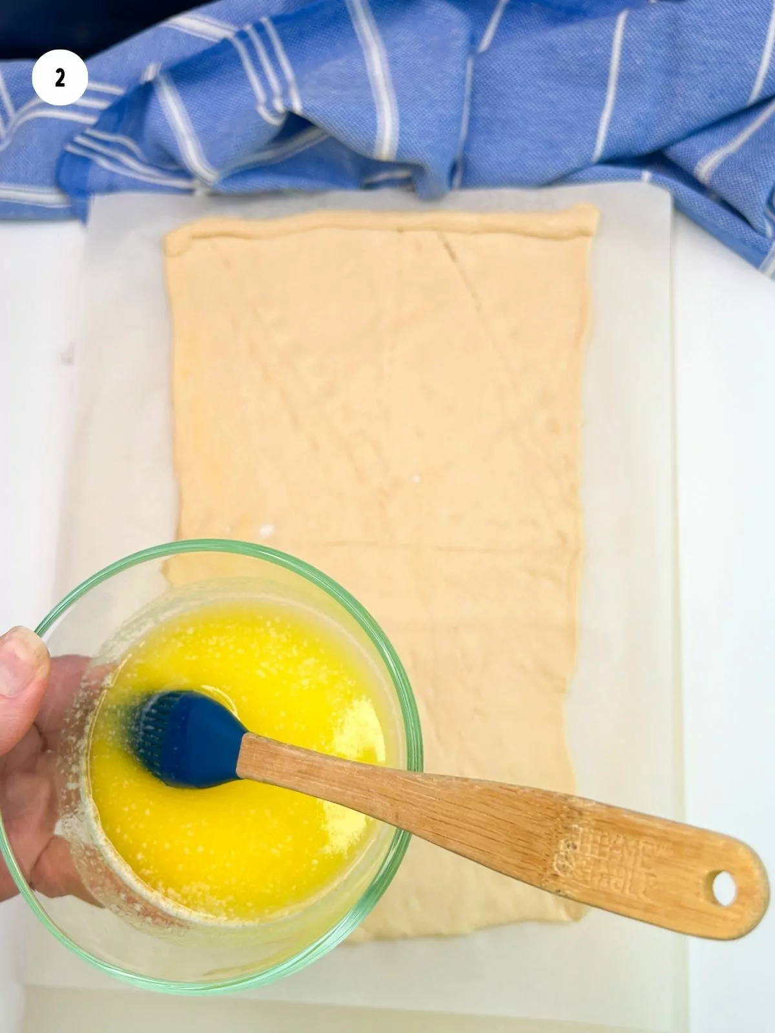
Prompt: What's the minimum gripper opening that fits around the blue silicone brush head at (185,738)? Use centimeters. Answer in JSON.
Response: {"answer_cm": 3.0}

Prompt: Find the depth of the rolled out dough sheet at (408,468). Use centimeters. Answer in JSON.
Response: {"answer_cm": 53.2}

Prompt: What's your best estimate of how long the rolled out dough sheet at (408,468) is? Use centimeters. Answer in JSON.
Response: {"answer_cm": 29.2}

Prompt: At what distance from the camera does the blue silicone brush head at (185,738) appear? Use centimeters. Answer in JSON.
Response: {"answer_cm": 41.4}

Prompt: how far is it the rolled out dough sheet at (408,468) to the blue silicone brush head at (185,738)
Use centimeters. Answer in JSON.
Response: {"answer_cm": 16.3}

